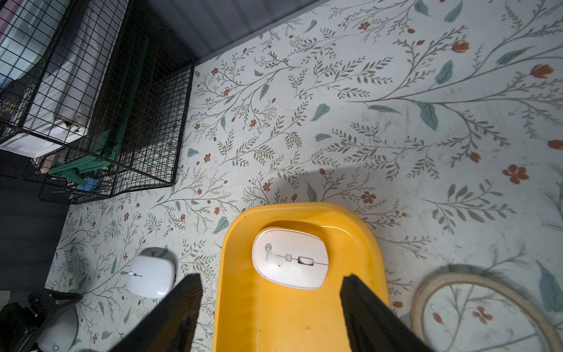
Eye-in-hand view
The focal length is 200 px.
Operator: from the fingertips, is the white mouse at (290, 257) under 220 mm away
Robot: yes
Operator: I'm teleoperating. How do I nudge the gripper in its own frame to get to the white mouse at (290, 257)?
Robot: 19 mm to the right; 93 mm down; 98 mm forward
